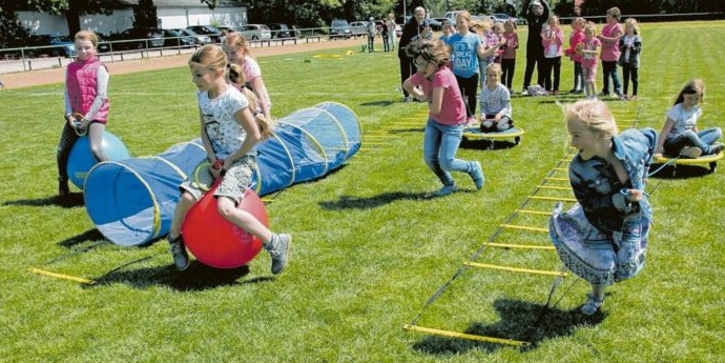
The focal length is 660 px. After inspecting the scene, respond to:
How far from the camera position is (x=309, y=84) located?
71.1 ft

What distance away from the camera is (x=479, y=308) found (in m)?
5.06

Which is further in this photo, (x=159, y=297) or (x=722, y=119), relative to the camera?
(x=722, y=119)

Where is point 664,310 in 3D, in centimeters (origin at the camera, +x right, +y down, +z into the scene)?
(226, 97, 490)

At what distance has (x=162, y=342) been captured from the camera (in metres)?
4.81

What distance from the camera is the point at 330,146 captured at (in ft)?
30.4

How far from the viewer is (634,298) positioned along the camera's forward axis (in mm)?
5111

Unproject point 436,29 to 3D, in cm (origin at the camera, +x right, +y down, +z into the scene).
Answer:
(686, -1401, 6066)

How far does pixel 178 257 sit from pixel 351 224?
2094 mm

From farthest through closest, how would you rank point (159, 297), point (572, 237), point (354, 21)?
point (354, 21) → point (159, 297) → point (572, 237)

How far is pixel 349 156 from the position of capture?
986 cm

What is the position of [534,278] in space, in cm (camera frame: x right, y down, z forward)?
(146, 82, 556)

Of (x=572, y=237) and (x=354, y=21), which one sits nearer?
(x=572, y=237)

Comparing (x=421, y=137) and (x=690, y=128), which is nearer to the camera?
(x=690, y=128)

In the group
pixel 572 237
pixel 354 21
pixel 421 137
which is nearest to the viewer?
pixel 572 237

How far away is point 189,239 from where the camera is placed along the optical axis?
18.6ft

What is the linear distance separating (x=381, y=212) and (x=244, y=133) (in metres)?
2.52

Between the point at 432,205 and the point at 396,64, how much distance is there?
2086cm

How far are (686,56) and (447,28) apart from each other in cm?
1690

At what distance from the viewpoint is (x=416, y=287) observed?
18.1 ft

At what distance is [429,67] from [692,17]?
65.1 metres

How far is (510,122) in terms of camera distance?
10.7m

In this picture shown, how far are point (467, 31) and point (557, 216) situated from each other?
818 centimetres
